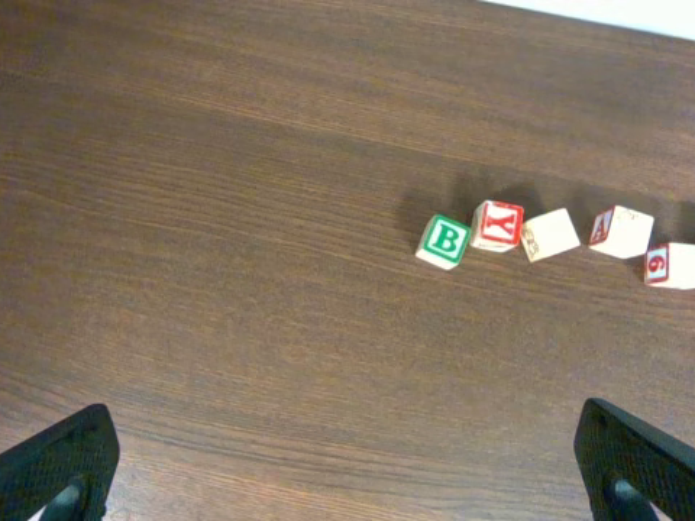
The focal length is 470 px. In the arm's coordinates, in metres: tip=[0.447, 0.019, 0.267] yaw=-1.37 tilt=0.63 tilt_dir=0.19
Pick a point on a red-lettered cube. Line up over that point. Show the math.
Red-lettered cube: pixel (495, 219)
Going straight down, the gripper lands at: (346, 366)
Gap right in the picture ≈ 0.111 m
Gap up in the picture ≈ 0.109 m
Picture right, in the arm's axes = (cos(yaw), sin(yaw)) = (cos(-1.37), sin(-1.37)) = (0.199, -0.980)
Picture up, in the arm's axes = (-sin(yaw), cos(yaw)) = (0.980, 0.199)
Move = gap right × picture right + gap up × picture up = 0.111 × (0.199, -0.980) + 0.109 × (0.980, 0.199) = (0.129, -0.087) m
New position = tip + move = (0.447, 0.019) + (0.129, -0.087) = (0.576, -0.068) m
Distance to move = √(0.129² + (-0.087)²) = 0.156 m
Lined up before the move (within 0.02 m)? 0.156 ≥ 0.02, so no
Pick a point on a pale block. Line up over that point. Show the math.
Pale block: pixel (549, 236)
Going straight down, the gripper lands at: (346, 366)
Gap right in the picture ≈ 0.151 m
Gap up in the picture ≈ 0.097 m
Picture right, in the arm's axes = (cos(yaw), sin(yaw)) = (cos(-1.37), sin(-1.37)) = (0.199, -0.980)
Picture up, in the arm's axes = (-sin(yaw), cos(yaw)) = (0.980, 0.199)
Move = gap right × picture right + gap up × picture up = 0.151 × (0.199, -0.980) + 0.097 × (0.980, 0.199) = (0.125, -0.129) m
New position = tip + move = (0.447, 0.019) + (0.125, -0.129) = (0.572, -0.110) m
Distance to move = √(0.125² + (-0.129)²) = 0.180 m
Lined up before the move (within 0.02 m)? 0.180 ≥ 0.02, so no
